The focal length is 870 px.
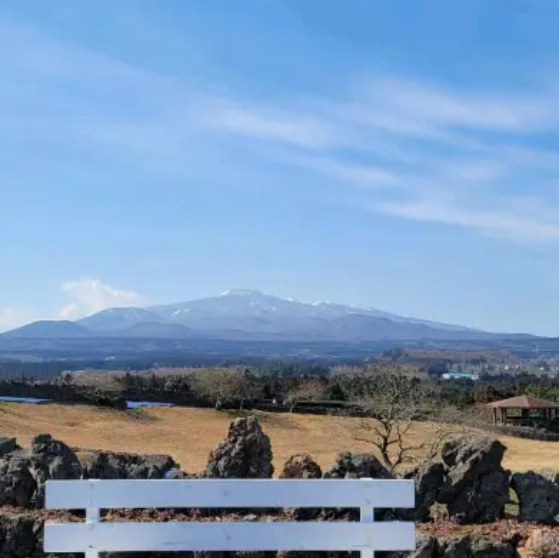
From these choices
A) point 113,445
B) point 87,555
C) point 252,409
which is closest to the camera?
point 87,555

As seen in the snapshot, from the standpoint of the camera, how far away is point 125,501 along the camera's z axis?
4.87 m

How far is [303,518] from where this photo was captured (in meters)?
5.92

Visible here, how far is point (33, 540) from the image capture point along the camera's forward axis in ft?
18.8

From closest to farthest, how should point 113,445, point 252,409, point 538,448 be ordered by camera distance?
point 113,445, point 538,448, point 252,409

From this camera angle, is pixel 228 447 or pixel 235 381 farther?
pixel 235 381

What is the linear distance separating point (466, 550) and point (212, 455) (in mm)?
1988

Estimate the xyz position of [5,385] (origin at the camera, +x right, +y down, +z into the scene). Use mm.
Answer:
(-15821, 6150, 48868)

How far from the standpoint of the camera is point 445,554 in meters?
5.52

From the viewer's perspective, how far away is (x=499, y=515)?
605cm

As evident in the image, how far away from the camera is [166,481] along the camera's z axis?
484cm

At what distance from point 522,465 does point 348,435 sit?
41.4ft

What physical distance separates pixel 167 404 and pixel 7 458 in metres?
44.7

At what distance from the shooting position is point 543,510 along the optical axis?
5.95 metres

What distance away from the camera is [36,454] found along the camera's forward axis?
6264mm

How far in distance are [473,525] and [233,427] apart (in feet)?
6.14

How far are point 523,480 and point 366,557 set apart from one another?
1668 mm

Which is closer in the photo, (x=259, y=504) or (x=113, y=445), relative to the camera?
(x=259, y=504)

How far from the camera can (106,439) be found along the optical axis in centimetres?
3330

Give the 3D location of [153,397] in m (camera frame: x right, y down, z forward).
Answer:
(-7.61, 7.16, 51.70)

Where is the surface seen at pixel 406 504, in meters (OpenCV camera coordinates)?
(0.73, 1.29, 4.93)

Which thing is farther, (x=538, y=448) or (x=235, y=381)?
(x=235, y=381)

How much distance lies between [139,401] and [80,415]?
914 cm
